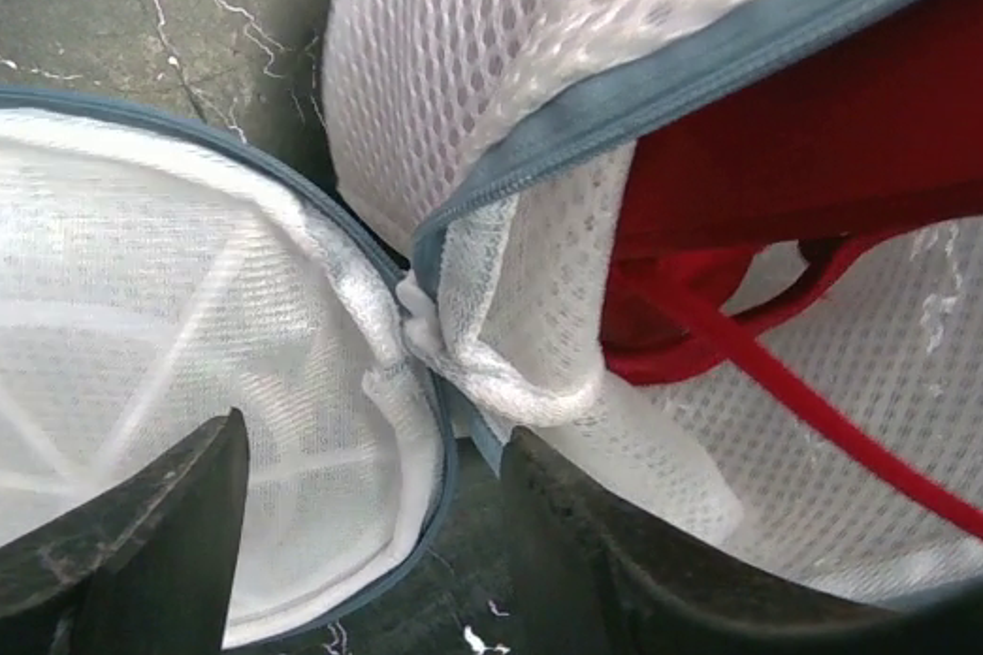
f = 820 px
forward gap from fingertips along the approach axis to the laundry bag at (852, 311) (centimetres): 11.1
the laundry bag at (852, 311) left or right of hand: right
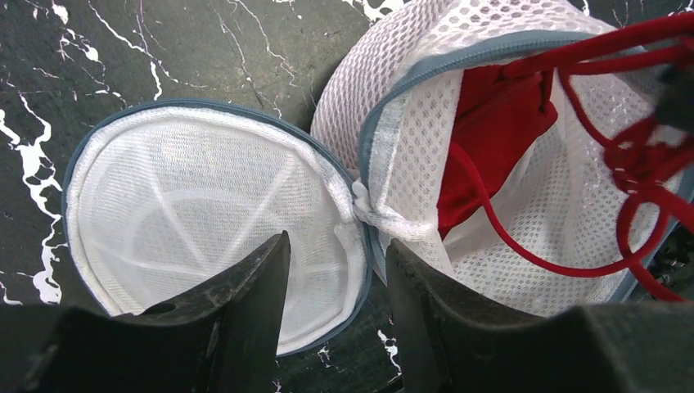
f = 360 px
forward gap from fingertips along the approach axis to the lid at (198, 176) (centimetres): 2.8
the laundry bag at (550, 220) left or right of hand: right
